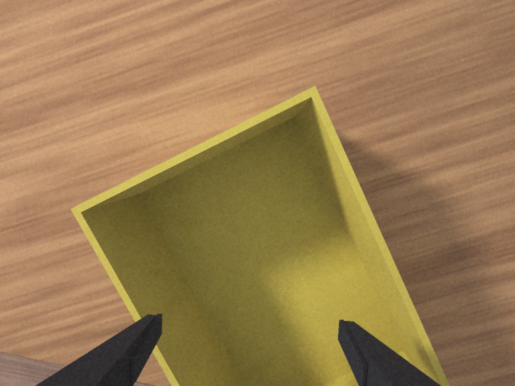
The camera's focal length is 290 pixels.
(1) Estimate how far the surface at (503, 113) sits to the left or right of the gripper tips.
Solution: Maybe 7.2 inches to the right.
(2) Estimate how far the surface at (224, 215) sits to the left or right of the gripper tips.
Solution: Maybe 0.8 inches to the left.
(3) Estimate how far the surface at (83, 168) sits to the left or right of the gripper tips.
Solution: Maybe 5.1 inches to the left.
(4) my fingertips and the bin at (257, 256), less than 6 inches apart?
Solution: yes
